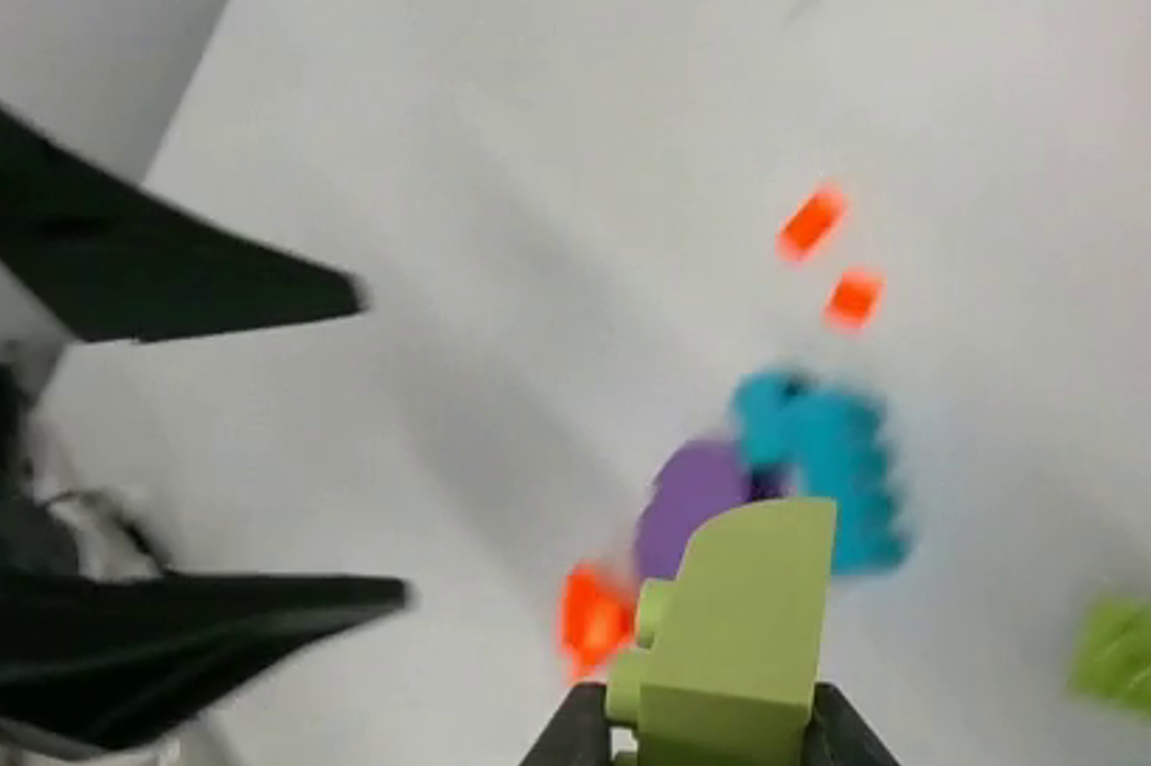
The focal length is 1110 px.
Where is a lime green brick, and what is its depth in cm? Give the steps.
Location: (750, 610)
Endpoints: (611, 675), (811, 701)
Size in the image = sqrt((811 - 611)^2 + (701 - 675)^2) = 202 px
True size: about 2.4 cm
Distance from the camera = focal length * true size / size in the image = 1110 * 2.4 / 202 = 13.2 cm
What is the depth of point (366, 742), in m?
0.53
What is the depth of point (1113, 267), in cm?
35.4
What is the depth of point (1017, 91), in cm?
37.4
